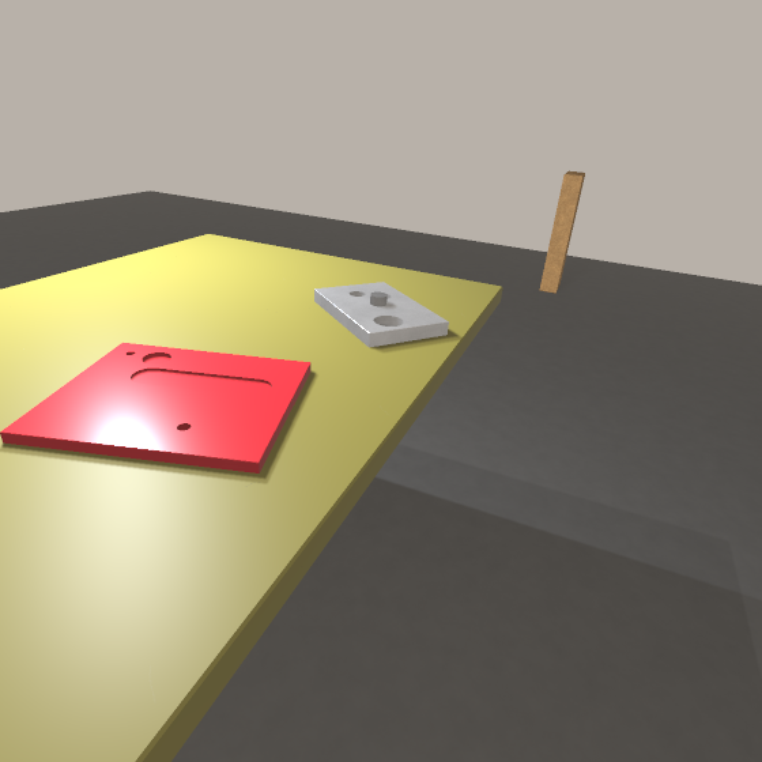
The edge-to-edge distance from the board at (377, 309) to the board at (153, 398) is 10 cm.
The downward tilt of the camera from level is 28 degrees.
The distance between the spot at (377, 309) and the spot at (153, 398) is 33 cm.
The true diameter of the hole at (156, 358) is 3 cm.
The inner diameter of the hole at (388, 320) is 4 cm.
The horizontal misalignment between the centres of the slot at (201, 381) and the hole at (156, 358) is 8 cm.
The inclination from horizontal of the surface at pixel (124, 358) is 2 degrees.
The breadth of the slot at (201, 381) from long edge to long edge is 3 cm.
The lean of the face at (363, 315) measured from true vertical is 90 degrees.
